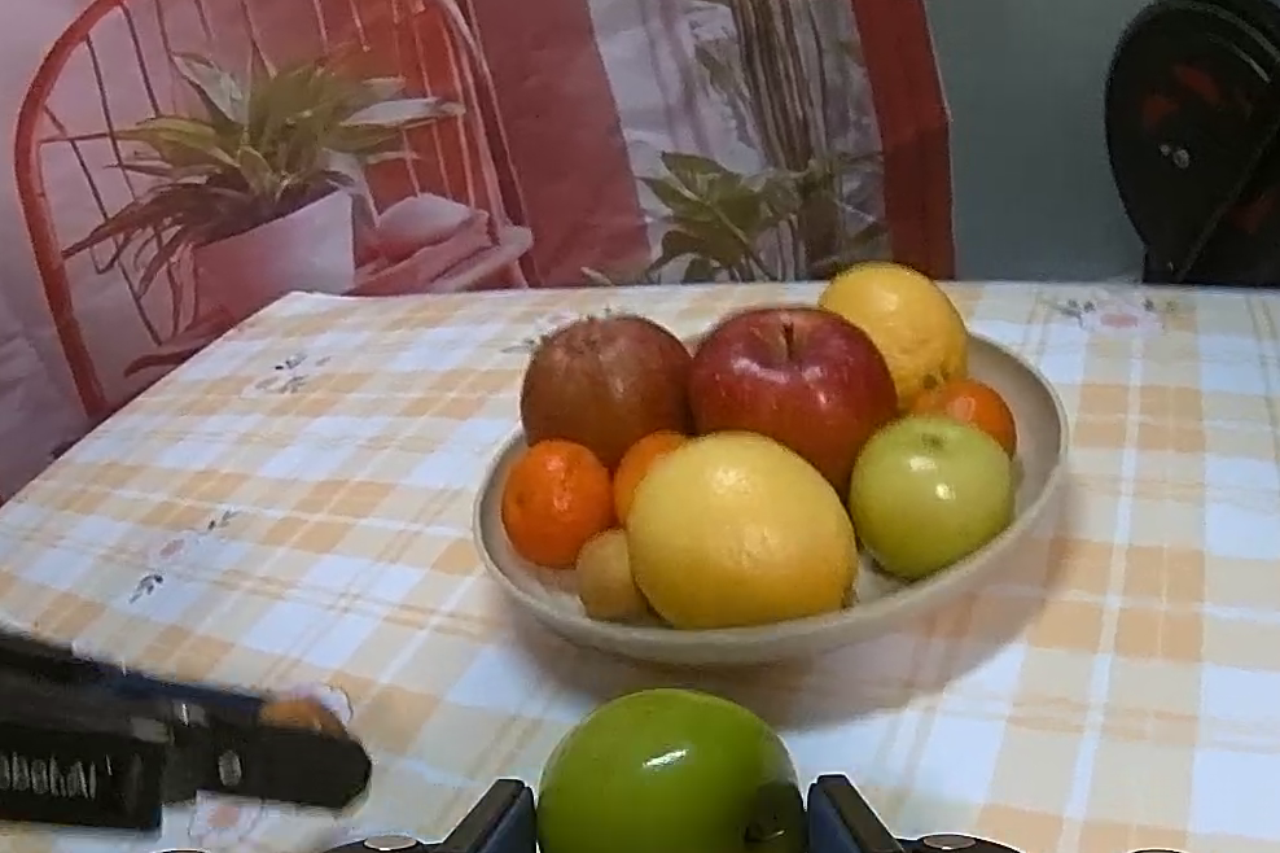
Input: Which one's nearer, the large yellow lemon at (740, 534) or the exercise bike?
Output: It looks like the large yellow lemon is nearer.
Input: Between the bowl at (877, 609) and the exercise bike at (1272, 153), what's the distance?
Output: Around 1160 millimetres.
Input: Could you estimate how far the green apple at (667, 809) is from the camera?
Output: Somewhere near 128 millimetres.
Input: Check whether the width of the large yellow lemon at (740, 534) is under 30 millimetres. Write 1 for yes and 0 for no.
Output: 0
